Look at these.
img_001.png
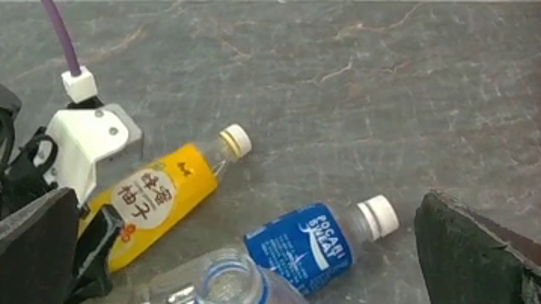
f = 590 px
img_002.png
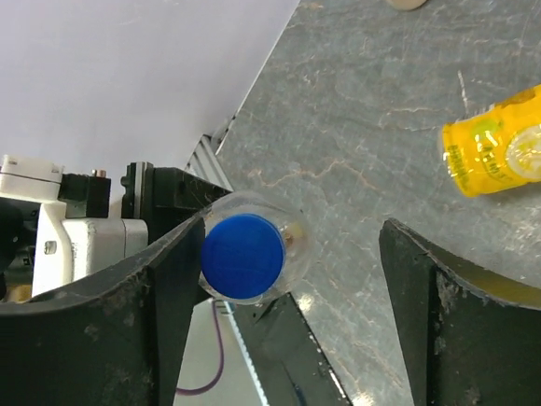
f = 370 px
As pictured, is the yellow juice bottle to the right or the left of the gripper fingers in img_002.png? right
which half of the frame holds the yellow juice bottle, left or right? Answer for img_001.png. left
